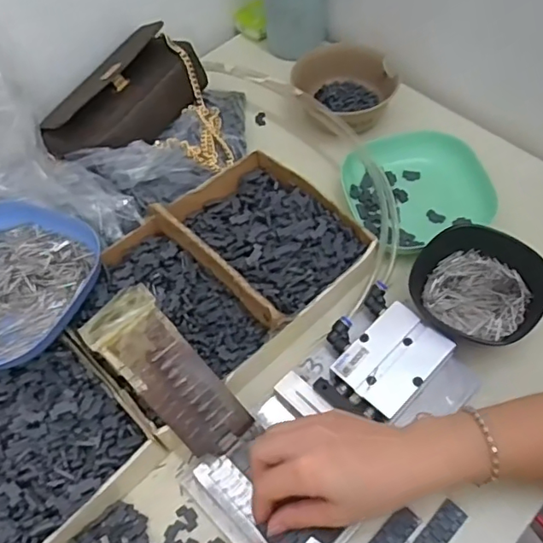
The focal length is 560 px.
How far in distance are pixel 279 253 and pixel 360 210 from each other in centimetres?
10.3

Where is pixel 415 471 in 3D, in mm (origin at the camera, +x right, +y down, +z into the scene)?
(93, 130, 352)

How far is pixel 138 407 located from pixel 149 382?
0.085ft

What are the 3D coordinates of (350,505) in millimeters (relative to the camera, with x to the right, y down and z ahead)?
(50, 147, 348)

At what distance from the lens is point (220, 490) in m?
0.407

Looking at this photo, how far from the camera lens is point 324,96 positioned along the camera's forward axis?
63.0 centimetres

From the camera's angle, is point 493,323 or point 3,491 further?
point 493,323

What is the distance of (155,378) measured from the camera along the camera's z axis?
1.345ft

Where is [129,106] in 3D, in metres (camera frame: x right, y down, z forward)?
(-0.140, -0.164, 0.569)

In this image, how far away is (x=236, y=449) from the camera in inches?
16.58

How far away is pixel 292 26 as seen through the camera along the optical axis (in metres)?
0.669

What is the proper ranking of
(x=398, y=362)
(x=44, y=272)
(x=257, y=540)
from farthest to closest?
(x=44, y=272) → (x=398, y=362) → (x=257, y=540)

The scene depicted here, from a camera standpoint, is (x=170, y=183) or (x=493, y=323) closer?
(x=493, y=323)

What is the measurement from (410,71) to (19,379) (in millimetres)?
523

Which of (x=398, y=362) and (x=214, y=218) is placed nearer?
(x=398, y=362)

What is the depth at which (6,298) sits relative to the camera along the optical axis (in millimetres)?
477

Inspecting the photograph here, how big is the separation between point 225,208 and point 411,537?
328 mm

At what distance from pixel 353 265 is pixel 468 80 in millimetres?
267

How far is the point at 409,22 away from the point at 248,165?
0.249 metres

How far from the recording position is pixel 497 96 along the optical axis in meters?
0.558

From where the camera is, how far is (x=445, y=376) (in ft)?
1.434

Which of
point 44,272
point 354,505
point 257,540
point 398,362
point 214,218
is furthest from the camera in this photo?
point 214,218

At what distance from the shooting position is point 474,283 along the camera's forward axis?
46.9 centimetres
